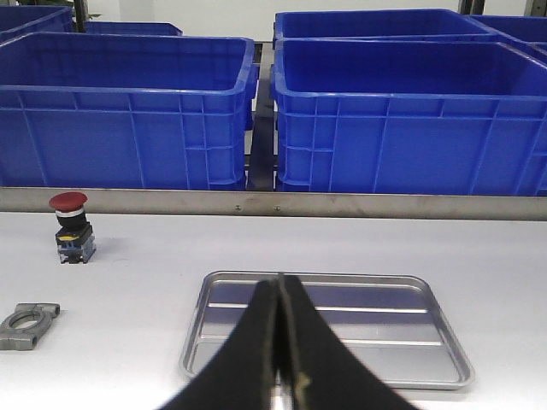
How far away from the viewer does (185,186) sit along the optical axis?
1.929ft

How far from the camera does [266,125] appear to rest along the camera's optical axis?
77.3cm

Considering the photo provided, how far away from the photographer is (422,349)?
0.364 metres

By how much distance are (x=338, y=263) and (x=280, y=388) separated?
391mm

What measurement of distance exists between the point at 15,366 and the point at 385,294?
33.4cm

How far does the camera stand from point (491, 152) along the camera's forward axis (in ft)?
1.803

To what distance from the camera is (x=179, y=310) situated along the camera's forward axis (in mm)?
404

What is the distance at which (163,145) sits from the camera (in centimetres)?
55.4

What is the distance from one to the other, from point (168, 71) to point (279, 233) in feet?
1.339

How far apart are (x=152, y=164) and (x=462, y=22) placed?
0.697 meters

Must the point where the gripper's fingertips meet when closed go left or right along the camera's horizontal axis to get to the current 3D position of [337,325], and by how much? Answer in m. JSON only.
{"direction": "right", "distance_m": 0.055}

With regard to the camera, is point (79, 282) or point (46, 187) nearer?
point (79, 282)

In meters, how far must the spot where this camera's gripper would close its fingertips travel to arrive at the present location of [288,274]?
0.339

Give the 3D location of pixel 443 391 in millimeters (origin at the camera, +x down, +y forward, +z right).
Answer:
(152, 327, 129)

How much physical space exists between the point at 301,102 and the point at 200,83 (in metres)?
0.325

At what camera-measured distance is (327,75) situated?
766 mm

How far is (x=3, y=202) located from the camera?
0.590m

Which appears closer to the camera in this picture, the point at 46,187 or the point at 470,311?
the point at 470,311

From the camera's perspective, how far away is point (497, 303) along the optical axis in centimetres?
42.7

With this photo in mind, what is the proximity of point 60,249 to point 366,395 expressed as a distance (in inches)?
18.69

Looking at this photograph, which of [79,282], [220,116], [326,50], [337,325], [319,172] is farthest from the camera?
[326,50]

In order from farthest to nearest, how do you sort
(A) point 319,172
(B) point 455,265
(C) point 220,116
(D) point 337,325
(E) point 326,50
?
(E) point 326,50
(A) point 319,172
(C) point 220,116
(B) point 455,265
(D) point 337,325

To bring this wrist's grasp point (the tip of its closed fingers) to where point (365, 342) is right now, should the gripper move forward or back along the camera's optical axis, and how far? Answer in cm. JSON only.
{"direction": "forward", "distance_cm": 25.1}

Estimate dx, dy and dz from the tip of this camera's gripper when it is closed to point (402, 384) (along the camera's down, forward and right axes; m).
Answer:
(0.115, 0.211, 0.097)

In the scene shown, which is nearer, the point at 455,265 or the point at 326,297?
the point at 326,297

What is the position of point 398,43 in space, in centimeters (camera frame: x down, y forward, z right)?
(-26.7, 73.5, 21.3)

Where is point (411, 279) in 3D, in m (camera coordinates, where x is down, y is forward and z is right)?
(0.088, 0.440, 0.141)
